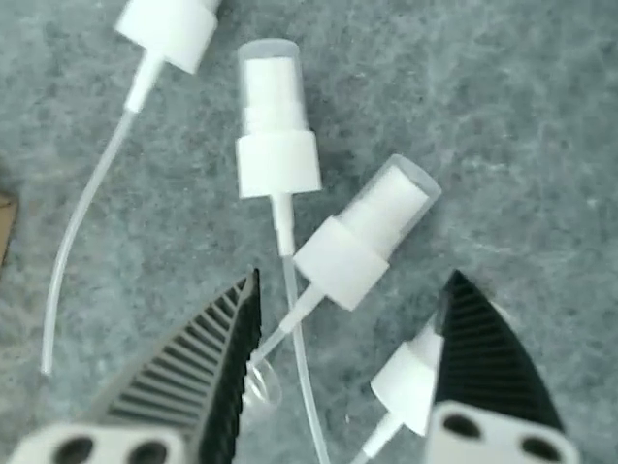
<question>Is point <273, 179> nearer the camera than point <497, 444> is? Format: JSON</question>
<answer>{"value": false}</answer>
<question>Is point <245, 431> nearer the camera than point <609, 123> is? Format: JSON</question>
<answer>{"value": false}</answer>
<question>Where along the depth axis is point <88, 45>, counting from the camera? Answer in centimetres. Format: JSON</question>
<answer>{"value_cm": 13.0}</answer>
